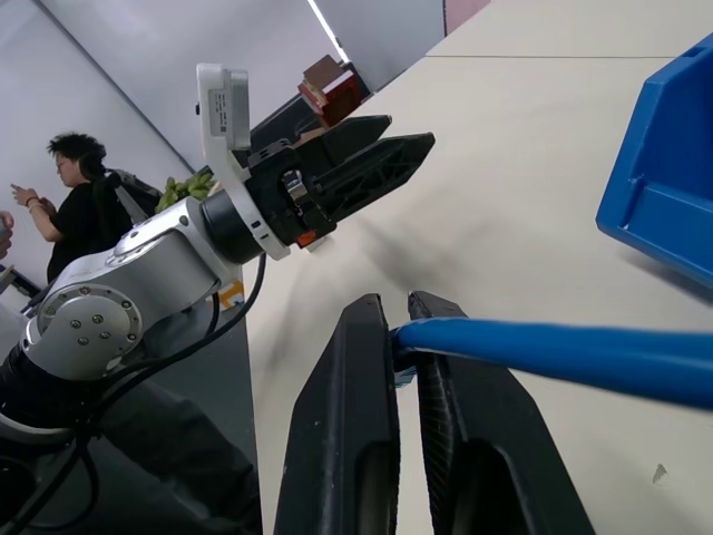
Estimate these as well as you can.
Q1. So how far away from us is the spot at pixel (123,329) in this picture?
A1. 0.247 m

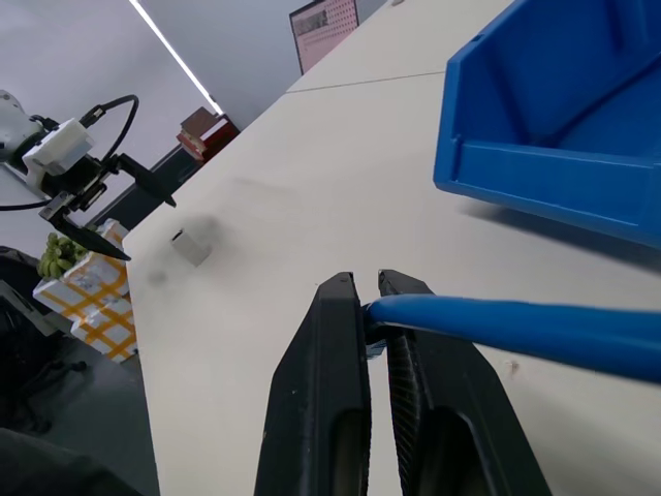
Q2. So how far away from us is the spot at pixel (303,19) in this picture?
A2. 0.937 m

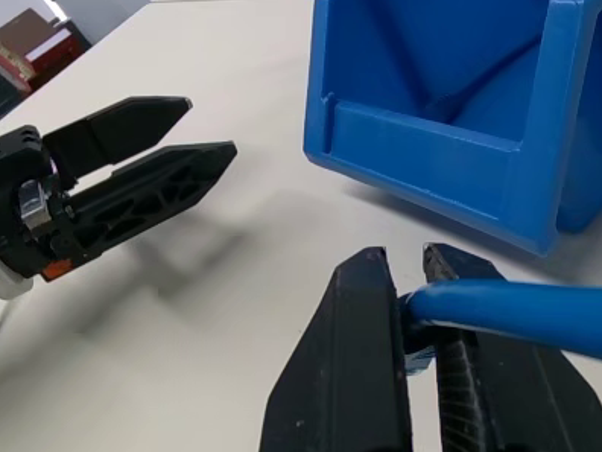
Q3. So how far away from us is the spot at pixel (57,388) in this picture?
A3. 0.266 m

